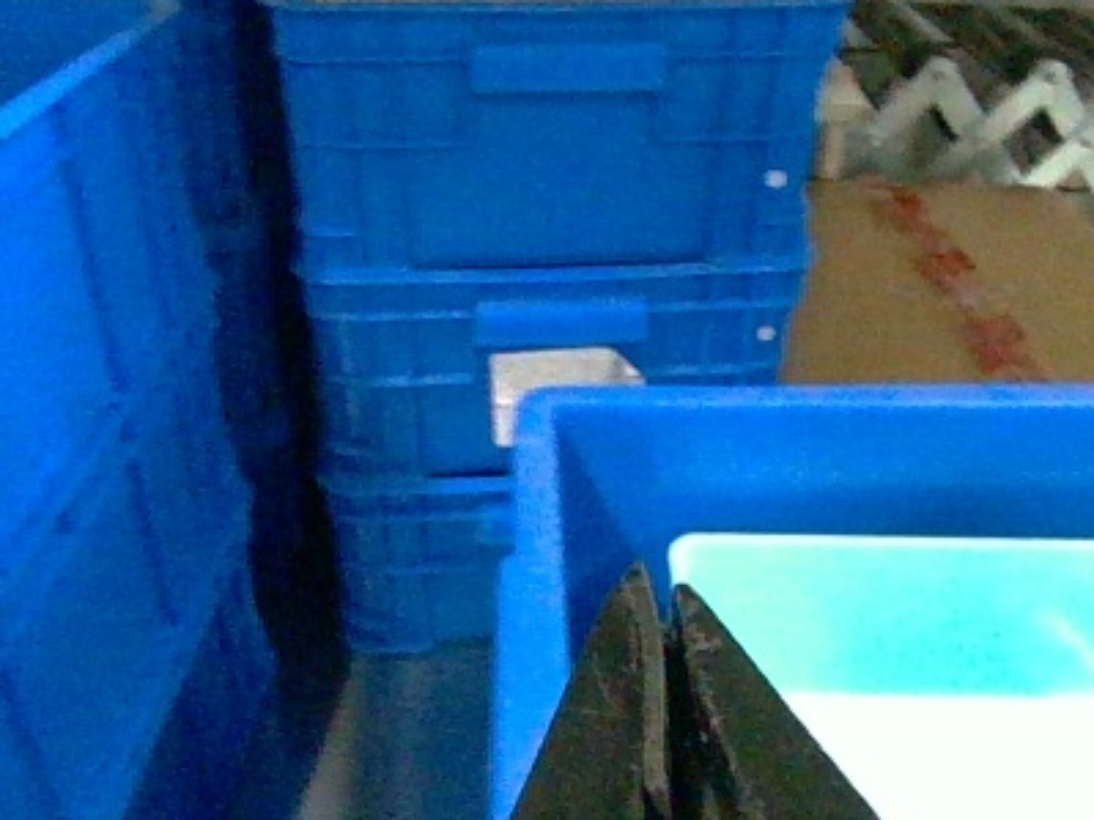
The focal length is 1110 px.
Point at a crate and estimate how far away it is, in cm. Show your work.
Position in the image: (571, 130)
Edges: (286, 98), (823, 68)
Apparent span = √((823 - 286)² + (98 - 68)²) = 538 px
Actual span ≈ 29.6 cm
Distance from the camera = focal length × actual span / apparent span = 1110 × 29.6 / 538 = 61.1 cm
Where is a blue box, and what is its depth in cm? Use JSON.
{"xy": [420, 541], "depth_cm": 76.3}
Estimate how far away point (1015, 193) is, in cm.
110.3
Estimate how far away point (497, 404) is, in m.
0.71
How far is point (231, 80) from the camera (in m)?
0.64
